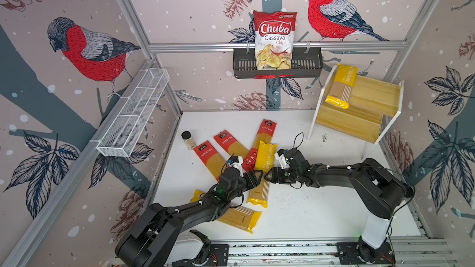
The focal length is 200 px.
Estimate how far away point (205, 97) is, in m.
1.213
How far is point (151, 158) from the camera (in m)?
1.006
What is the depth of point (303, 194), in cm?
89.9
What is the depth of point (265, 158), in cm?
96.9
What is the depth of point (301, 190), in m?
0.909
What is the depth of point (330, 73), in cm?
88.1
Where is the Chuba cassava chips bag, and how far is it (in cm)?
(273, 45), 87.8 cm
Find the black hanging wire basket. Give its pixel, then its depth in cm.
(307, 62), 96.2 cm
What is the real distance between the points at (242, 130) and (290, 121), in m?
0.285
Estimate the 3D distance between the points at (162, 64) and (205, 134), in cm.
42.1
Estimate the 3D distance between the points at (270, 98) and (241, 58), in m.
0.334
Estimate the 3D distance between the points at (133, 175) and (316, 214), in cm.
79.6
